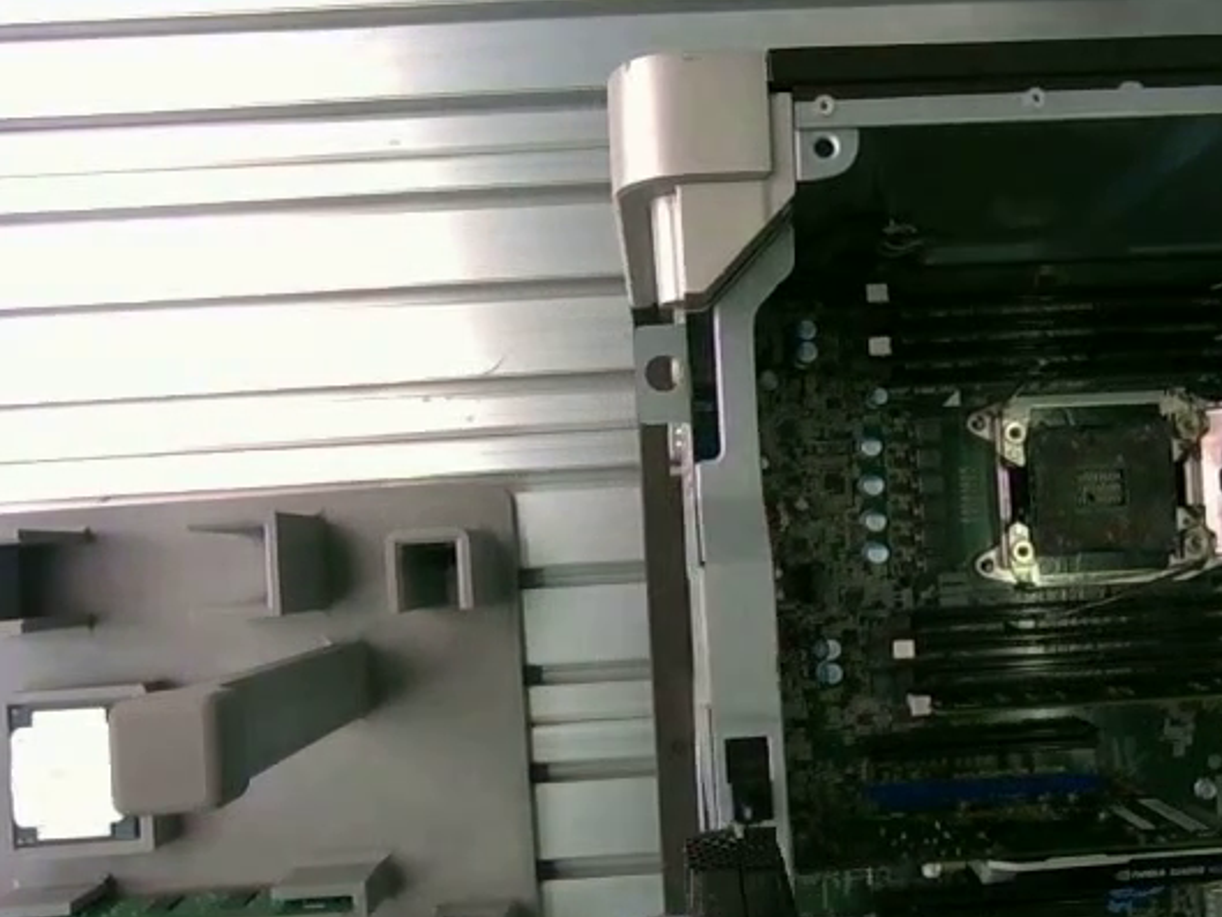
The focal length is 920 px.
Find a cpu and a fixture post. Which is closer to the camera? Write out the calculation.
Cpu: pixel (58, 774), depth ~ 34.9 cm
Fixture post: pixel (248, 724), depth ~ 25.1 cm
Depths: 25.1 < 34.9
Closer to the camera: fixture post
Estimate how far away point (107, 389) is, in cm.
37.6
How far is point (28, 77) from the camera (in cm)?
37.9
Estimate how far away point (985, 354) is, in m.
0.36
